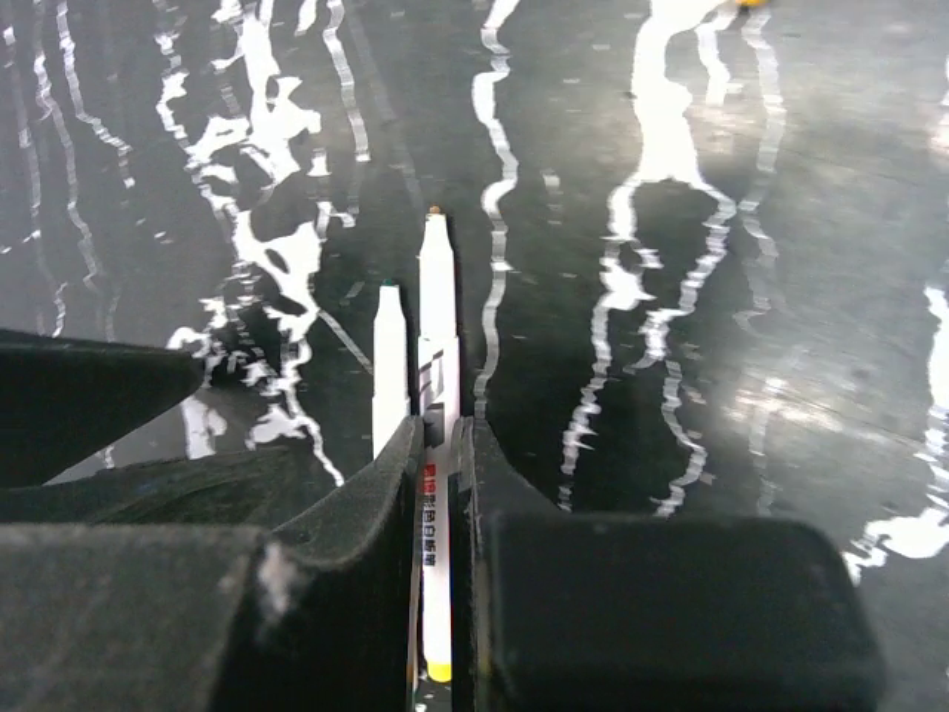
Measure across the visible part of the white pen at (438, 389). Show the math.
Physical span ≈ 12.7 cm
Endpoints: (438, 211), (438, 681)
Apparent span = 681 - 211 = 470 px
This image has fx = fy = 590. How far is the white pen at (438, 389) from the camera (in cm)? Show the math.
Distance = focal length × physical span / apparent span = 590 × 12.7 / 470 = 15.9 cm
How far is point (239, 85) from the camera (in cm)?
15.2
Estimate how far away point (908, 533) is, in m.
0.123
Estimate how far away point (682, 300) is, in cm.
12.7
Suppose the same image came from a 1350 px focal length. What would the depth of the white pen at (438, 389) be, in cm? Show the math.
Distance = focal length × physical span / apparent span = 1350 × 12.7 / 470 = 36.5 cm
